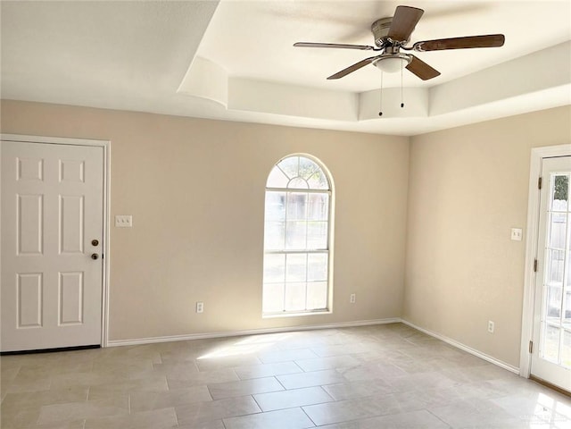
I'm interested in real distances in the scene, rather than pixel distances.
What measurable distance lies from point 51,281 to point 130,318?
82cm

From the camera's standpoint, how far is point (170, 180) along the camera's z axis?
4.31 metres

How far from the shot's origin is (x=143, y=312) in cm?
427

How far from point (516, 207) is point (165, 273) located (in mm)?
3480

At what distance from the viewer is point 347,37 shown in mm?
2928

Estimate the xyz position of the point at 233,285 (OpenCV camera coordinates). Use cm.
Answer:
(-57, 78, 457)

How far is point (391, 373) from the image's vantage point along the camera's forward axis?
12.1 ft

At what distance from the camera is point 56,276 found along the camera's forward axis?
3.98m

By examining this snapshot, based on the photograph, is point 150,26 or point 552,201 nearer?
point 150,26

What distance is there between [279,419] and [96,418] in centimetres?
123

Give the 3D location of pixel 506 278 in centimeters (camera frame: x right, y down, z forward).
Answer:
(209, 60, 394)

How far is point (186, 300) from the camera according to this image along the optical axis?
14.5ft

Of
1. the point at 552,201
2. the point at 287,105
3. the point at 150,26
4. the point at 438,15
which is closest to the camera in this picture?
the point at 150,26

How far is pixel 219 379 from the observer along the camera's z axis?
3467 mm

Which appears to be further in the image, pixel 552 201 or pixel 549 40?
pixel 552 201

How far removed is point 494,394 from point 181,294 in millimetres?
3025

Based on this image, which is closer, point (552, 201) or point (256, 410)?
point (256, 410)

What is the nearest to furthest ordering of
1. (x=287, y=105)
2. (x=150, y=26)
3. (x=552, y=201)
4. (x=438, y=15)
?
(x=150, y=26) → (x=438, y=15) → (x=552, y=201) → (x=287, y=105)

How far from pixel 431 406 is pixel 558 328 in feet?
4.37

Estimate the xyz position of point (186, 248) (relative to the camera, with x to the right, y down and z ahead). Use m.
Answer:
(-1.05, 0.36, 4.39)

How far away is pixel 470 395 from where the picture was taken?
331 centimetres

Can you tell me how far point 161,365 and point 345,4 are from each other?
127 inches

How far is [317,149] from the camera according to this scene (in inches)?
192
